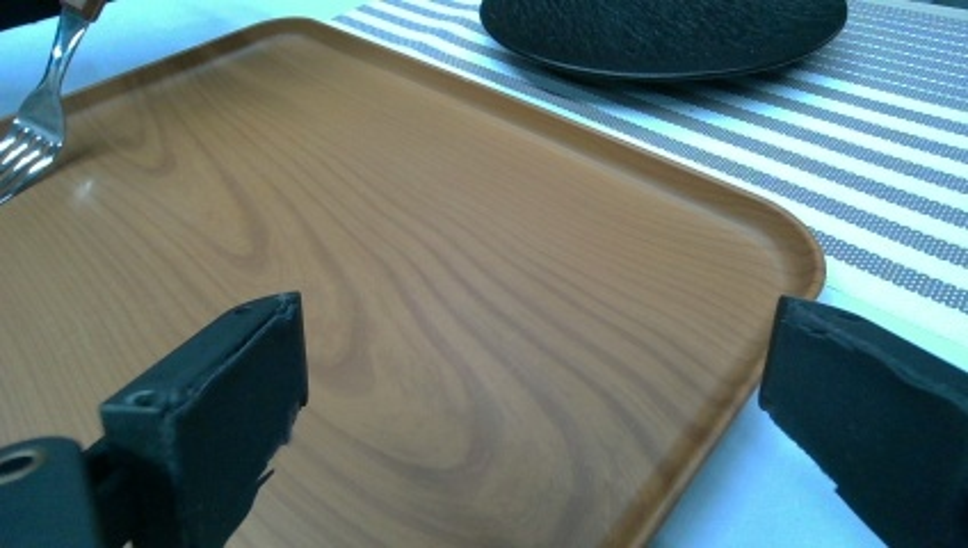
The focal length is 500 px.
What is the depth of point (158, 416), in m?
0.055
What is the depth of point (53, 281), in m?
0.202
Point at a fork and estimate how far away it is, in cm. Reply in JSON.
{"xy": [30, 144], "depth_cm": 26.1}
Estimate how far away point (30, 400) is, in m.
0.164
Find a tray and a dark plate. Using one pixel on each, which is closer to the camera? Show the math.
Tray: pixel (539, 277), depth ≈ 18.1 cm
Dark plate: pixel (660, 39), depth ≈ 29.6 cm
Comparison: 18.1 < 29.6
Closer to the camera: tray
